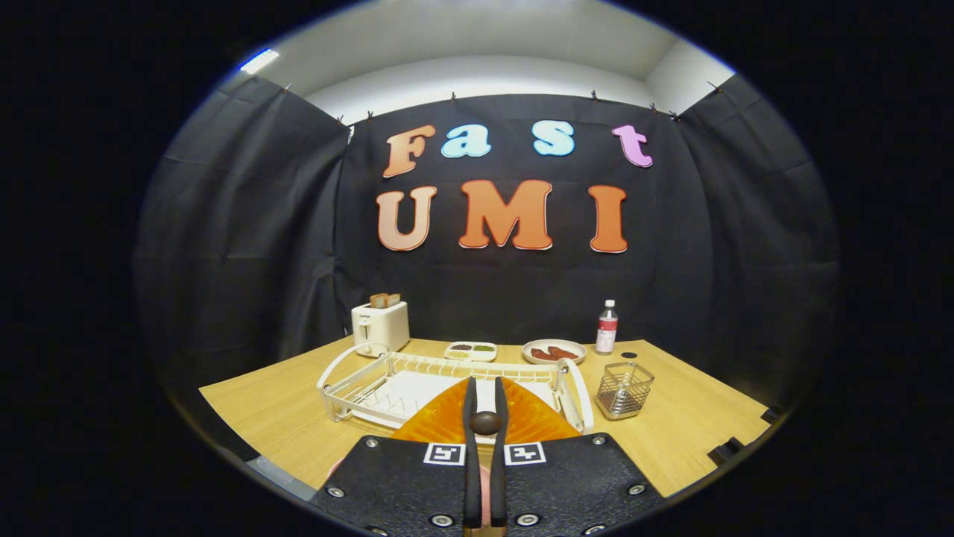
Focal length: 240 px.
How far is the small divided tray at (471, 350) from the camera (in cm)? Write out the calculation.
Actual span ≈ 15.7 cm
Edges: (445, 350), (497, 353)
Span in pixels = √((497 − 445)² + (353 − 350)²) = 52 px
Distance from the camera = focal length × actual span / span in pixels = 240 × 15.7 / 52 = 72.5 cm
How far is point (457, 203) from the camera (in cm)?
92.4
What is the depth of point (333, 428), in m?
0.26
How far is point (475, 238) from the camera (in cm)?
90.7
